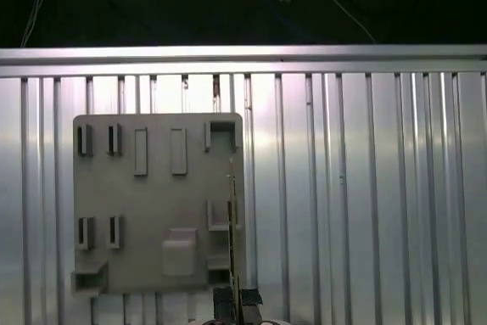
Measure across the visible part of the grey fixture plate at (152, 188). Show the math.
True size ≈ 21.3 cm
Edges: (156, 115), (158, 289)
Apparent size = √((158 − 156)² + (289 − 115)²) = 174 px
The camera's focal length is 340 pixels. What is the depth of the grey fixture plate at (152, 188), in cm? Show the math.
Distance from the camera = focal length × true size ÷ apparent size = 340 × 21.3 ÷ 174 = 41.6 cm
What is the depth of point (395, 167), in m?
0.433
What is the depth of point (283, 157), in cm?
42.8
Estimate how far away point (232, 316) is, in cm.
13.8
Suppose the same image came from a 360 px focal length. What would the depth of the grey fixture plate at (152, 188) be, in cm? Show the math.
Distance from the camera = focal length × true size ÷ apparent size = 360 × 21.3 ÷ 174 = 44.1 cm
